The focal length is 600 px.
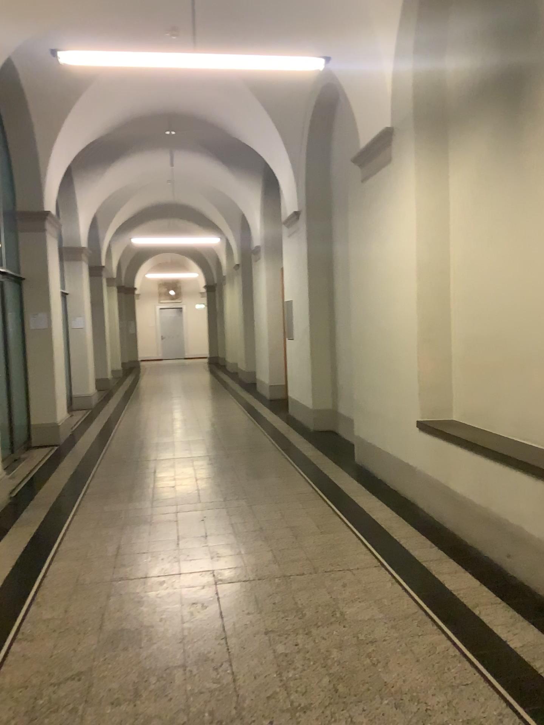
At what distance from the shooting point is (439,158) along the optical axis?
14.9ft

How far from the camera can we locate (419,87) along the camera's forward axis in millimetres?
4520

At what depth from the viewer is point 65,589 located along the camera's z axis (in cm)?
341

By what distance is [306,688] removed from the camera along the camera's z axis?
245cm

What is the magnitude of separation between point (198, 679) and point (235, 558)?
1.27 metres

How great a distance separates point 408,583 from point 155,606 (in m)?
1.38

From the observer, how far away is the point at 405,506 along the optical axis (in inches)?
185

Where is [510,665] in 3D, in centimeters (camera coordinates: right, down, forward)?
(101, 131, 255)

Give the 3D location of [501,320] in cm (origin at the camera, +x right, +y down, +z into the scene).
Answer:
(151, -23, 393)

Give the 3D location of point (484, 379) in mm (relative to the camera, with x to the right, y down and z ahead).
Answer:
(1480, 173, 4172)

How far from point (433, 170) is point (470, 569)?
2.86m

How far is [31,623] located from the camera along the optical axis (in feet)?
10.0

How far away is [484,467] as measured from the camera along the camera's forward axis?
377 cm

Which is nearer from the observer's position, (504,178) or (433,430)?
(504,178)

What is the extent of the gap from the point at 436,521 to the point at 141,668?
2.42 m

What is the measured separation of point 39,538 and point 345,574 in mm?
2160

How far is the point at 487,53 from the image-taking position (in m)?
3.96

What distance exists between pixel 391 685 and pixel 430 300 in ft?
9.73

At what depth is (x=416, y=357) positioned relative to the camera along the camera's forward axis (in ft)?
15.7
